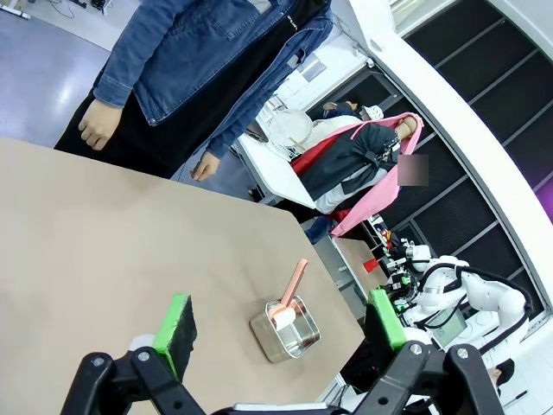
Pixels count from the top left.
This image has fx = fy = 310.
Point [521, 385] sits 212.1 cm from the camera.
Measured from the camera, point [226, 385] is 45.5 cm away.
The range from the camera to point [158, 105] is 62.3 cm.
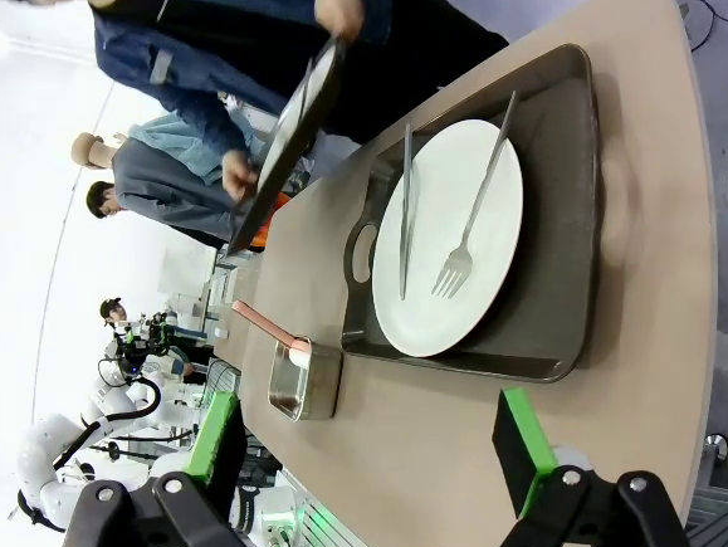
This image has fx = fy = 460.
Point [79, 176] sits 390.7 cm from the camera.
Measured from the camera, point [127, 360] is 116.3 cm away.
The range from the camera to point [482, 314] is 37.7 cm.
